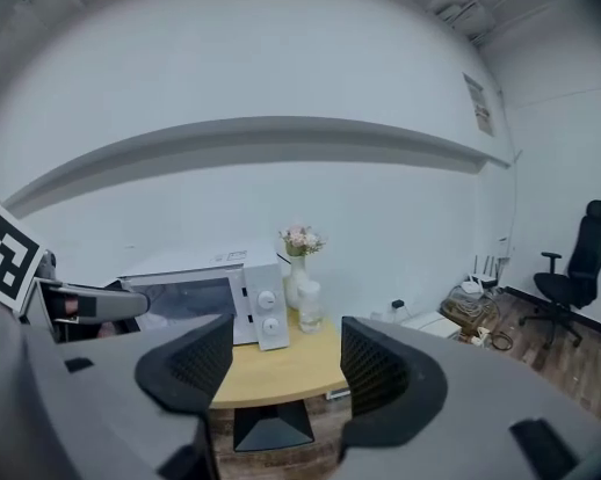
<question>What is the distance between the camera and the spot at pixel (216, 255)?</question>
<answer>17.7 in.</answer>
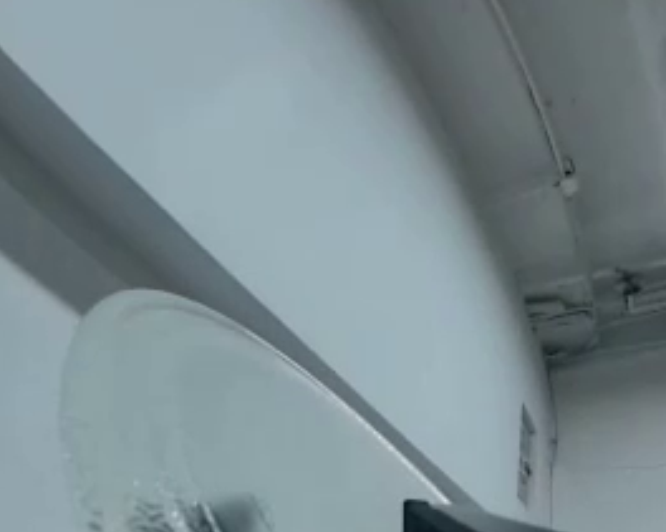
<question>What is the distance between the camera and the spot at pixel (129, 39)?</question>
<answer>22.3 in.</answer>
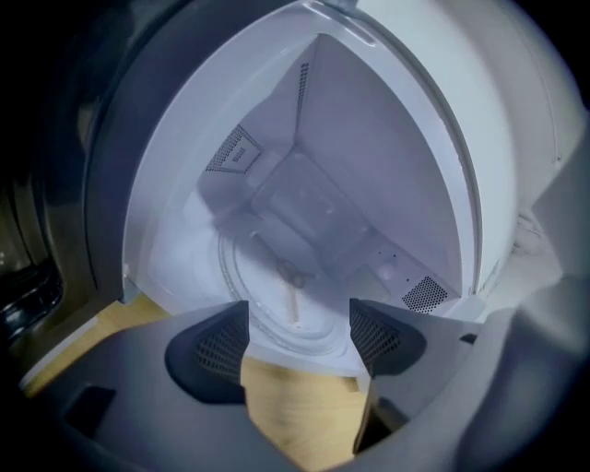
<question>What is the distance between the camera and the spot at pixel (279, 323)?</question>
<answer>5.2 in.</answer>
